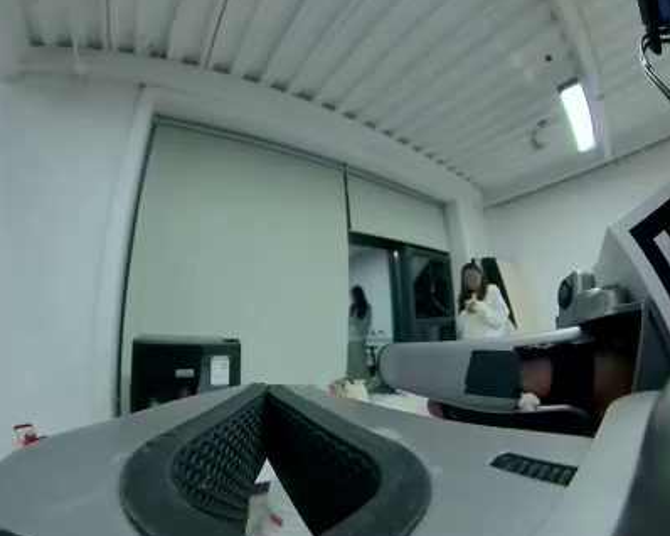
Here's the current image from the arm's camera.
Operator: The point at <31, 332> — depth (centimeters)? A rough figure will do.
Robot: That's 68 centimeters.
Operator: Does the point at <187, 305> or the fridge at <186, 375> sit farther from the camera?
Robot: The point at <187, 305> is more distant.
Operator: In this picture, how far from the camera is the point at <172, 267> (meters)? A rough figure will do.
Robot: 1.38 meters, roughly.
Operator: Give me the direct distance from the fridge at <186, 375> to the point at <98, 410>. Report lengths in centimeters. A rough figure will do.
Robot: About 79 centimeters.
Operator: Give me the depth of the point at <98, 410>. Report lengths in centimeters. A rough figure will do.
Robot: 85 centimeters, roughly.
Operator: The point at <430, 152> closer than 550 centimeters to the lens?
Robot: yes
